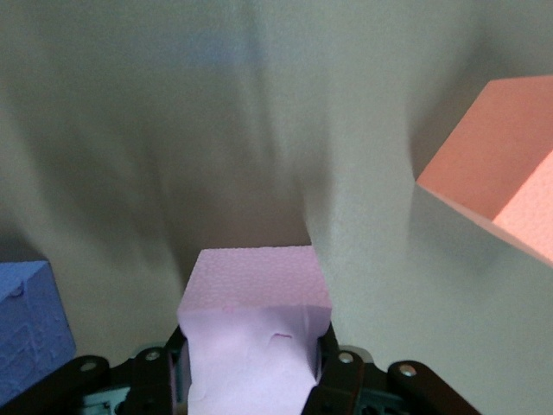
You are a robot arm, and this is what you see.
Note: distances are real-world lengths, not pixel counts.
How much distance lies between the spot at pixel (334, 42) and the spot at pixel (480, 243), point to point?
0.137 metres
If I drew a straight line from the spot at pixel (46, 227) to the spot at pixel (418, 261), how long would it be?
0.201 metres
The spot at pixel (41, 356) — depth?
0.161 metres
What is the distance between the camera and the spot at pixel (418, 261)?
0.191 metres
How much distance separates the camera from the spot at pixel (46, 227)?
0.169 metres
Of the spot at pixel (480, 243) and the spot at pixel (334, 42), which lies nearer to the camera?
the spot at pixel (334, 42)
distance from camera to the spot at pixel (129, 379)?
0.107 metres
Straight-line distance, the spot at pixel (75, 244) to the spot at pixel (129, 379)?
0.095 metres
